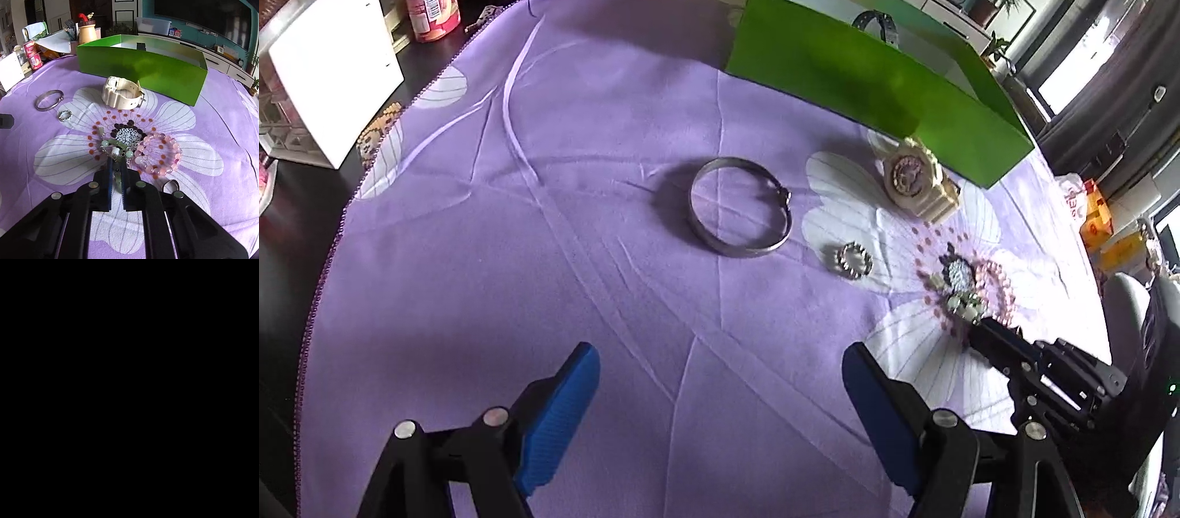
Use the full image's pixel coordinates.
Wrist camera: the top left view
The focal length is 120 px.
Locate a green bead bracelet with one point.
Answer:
(116, 148)

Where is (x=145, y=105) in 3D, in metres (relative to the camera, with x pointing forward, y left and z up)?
(0.195, -0.027, 0.039)

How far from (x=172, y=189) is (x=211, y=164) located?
6.8 centimetres

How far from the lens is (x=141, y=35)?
4.497 ft

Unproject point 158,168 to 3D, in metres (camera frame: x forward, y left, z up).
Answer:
(0.128, -0.033, -0.042)

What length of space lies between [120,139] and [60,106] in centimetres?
12.6

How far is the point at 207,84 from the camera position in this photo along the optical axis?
271 millimetres

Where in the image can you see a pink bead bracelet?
(158, 154)

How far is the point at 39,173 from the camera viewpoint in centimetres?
11.1

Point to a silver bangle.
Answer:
[49, 100]

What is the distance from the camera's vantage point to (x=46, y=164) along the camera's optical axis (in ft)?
0.397

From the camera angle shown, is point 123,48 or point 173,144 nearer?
point 173,144

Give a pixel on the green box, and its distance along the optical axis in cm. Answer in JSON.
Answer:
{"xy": [141, 69], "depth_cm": 20.0}

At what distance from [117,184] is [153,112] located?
11.7cm

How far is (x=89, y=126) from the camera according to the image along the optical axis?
0.532 feet

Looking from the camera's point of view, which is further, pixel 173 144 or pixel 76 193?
pixel 173 144

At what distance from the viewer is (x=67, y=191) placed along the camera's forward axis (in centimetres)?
10.5

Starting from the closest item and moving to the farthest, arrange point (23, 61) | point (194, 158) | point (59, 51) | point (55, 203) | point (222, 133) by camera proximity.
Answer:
1. point (55, 203)
2. point (194, 158)
3. point (222, 133)
4. point (59, 51)
5. point (23, 61)

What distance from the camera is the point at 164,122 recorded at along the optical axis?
0.568ft

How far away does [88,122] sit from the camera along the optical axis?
16.7cm

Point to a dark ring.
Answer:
[172, 184]

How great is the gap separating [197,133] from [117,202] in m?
0.141

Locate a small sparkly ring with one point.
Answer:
[65,115]
